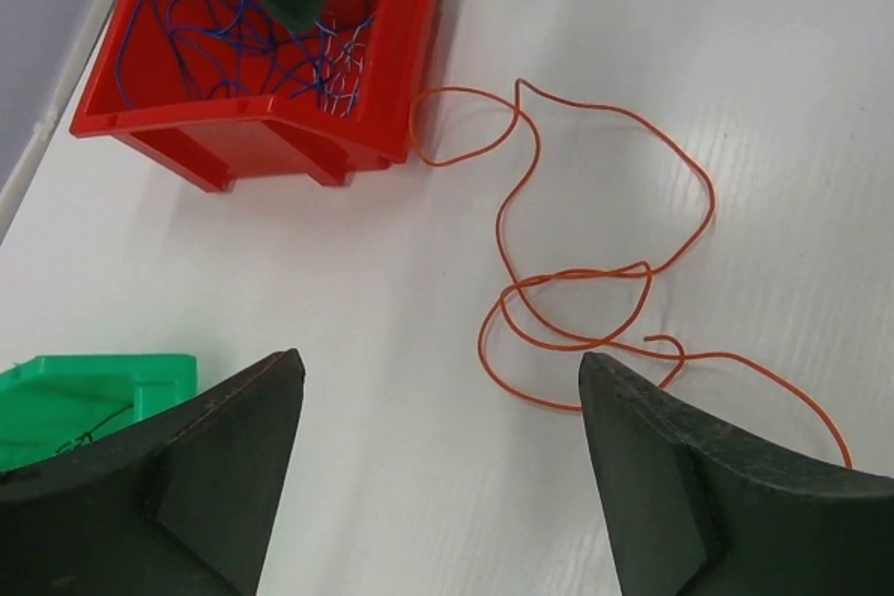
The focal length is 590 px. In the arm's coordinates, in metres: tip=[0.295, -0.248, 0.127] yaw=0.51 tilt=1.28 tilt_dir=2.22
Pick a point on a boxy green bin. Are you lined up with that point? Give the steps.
Boxy green bin: at (48, 406)
Spot straight below the gripper: (561, 422)
Gap right in the picture ≈ -0.256 m
Gap up in the picture ≈ 0.016 m
Picture right, in the arm's axes = (cos(yaw), sin(yaw)) = (cos(0.51), sin(0.51)) = (0.873, 0.488)
Picture up, in the arm's axes = (-sin(yaw), cos(yaw)) = (-0.488, 0.873)
Move = gap right * picture right + gap up * picture up = -0.256 * (0.873, 0.488) + 0.016 * (-0.488, 0.873) = (-0.231, -0.111) m
Target = tip + move = (0.295, -0.248) + (-0.231, -0.111) = (0.064, -0.359) m
Length of the move = sqrt((-0.231)^2 + (-0.111)^2) = 0.256 m
Lined up (within 0.02 m)? 0.256 >= 0.02, so no
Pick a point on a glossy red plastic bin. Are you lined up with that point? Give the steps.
Glossy red plastic bin: at (220, 140)
Spot straight below the gripper: (561, 422)
Gap right in the picture ≈ -0.158 m
Gap up in the picture ≈ 0.148 m
Picture right, in the arm's axes = (cos(yaw), sin(yaw)) = (cos(0.51), sin(0.51)) = (0.873, 0.488)
Picture up, in the arm's axes = (-sin(yaw), cos(yaw)) = (-0.488, 0.873)
Move = gap right * picture right + gap up * picture up = -0.158 * (0.873, 0.488) + 0.148 * (-0.488, 0.873) = (-0.210, 0.052) m
Target = tip + move = (0.295, -0.248) + (-0.210, 0.052) = (0.085, -0.196) m
Length of the move = sqrt((-0.210)^2 + 0.052^2) = 0.216 m
Lined up (within 0.02 m)? 0.216 >= 0.02, so no
